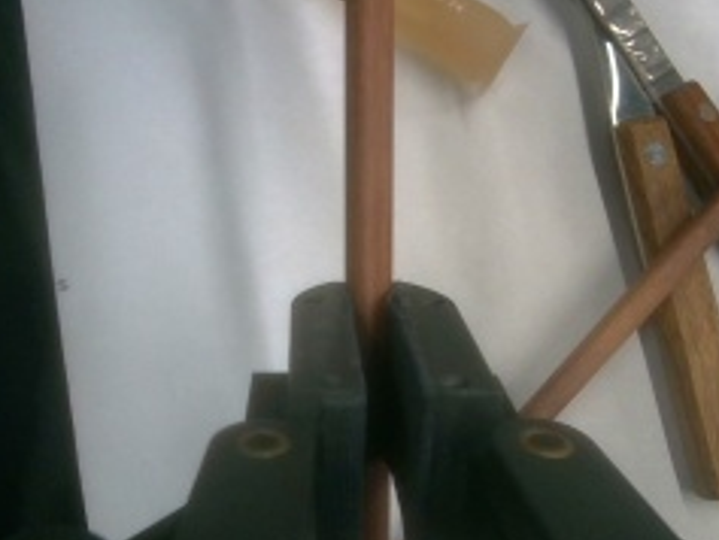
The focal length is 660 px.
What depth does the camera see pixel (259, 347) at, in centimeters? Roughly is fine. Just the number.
16
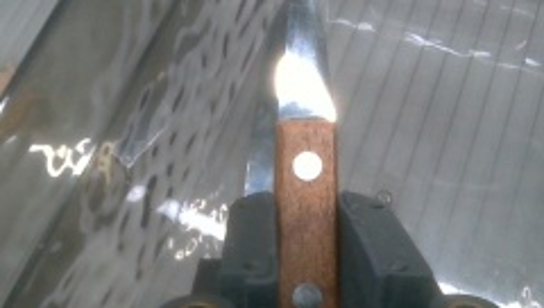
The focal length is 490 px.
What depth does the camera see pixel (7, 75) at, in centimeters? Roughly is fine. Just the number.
23
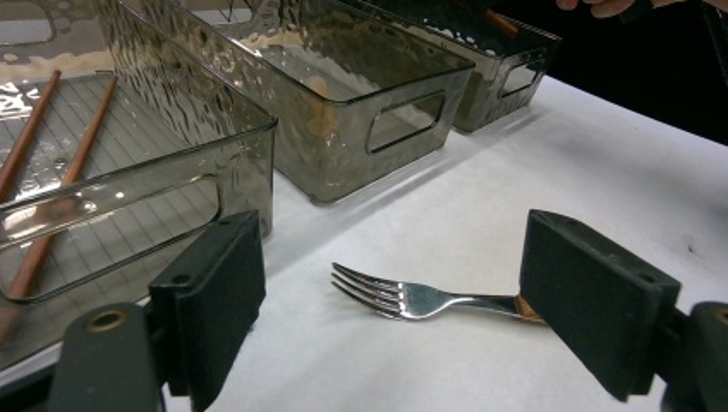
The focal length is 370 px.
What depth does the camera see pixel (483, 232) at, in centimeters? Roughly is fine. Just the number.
26
